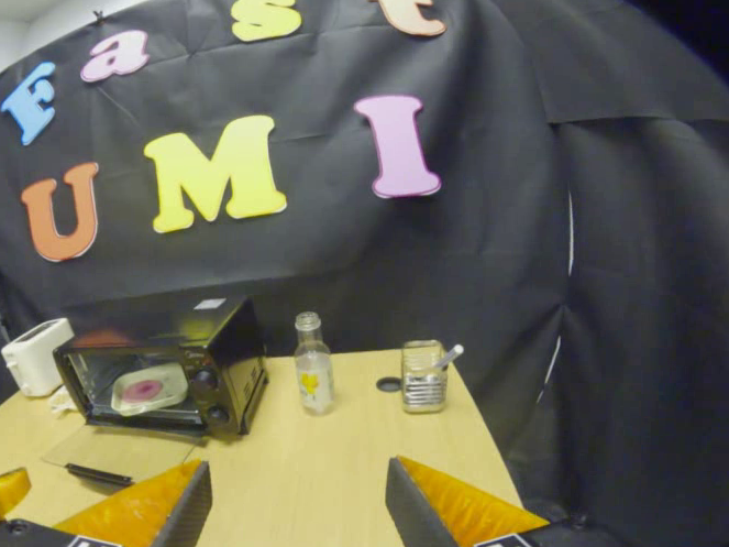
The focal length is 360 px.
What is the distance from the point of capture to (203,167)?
0.814 metres

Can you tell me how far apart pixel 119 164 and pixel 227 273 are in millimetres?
492

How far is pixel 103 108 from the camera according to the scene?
28.34 inches

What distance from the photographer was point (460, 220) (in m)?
0.861

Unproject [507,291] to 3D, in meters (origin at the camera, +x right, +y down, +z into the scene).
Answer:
(0.387, 0.039, 0.894)

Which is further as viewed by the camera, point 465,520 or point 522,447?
point 522,447

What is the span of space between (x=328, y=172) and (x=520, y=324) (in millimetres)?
676

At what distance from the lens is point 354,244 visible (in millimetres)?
860

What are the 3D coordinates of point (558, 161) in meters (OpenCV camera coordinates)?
(0.563, -0.380, 0.846)

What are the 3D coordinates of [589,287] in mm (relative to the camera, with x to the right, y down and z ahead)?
(603, 10, 794)

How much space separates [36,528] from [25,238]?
3.674 ft

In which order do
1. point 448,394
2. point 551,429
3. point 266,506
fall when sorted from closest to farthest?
1. point 266,506
2. point 448,394
3. point 551,429

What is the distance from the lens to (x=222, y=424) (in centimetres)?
47.0

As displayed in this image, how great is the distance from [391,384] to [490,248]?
47.7cm

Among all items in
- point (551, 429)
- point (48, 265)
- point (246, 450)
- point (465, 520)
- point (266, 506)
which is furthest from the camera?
point (551, 429)

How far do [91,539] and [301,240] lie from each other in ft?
2.734

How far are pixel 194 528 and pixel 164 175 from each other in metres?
0.954

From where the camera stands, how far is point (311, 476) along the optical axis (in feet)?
1.341

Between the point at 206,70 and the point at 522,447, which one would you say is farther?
the point at 522,447

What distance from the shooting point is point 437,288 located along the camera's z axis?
34.81 inches

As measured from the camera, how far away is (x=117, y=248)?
2.593ft

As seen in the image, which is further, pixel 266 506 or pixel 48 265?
pixel 48 265

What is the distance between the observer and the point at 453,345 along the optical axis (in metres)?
0.911
